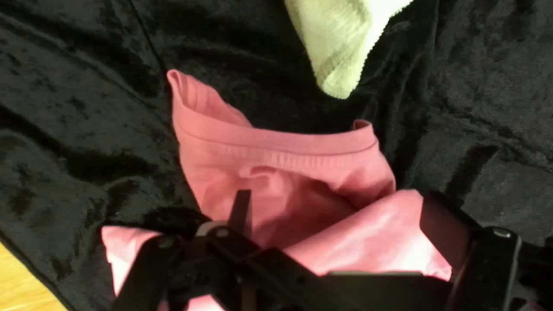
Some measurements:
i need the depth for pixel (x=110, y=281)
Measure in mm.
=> 240 mm.
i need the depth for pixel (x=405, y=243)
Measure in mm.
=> 187 mm.
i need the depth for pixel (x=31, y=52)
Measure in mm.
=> 169 mm.
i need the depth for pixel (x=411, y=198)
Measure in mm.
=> 193 mm.
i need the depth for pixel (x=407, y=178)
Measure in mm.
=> 229 mm.
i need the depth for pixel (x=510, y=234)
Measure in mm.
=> 114 mm.
